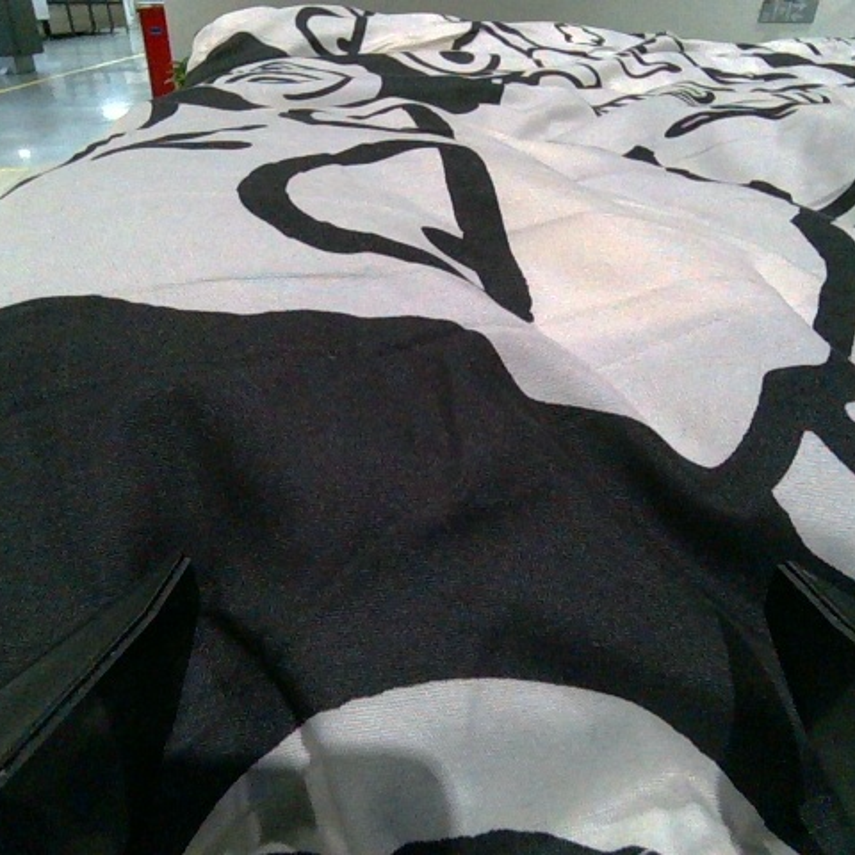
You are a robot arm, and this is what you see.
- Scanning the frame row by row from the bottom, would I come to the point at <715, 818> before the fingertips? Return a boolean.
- True.
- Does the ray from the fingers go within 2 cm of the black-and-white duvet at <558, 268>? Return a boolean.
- False
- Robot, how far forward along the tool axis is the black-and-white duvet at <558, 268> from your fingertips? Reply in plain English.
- The axial distance from the jaws to the black-and-white duvet at <558, 268> is 121 mm.
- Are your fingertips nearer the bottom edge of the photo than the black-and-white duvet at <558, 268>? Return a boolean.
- True.
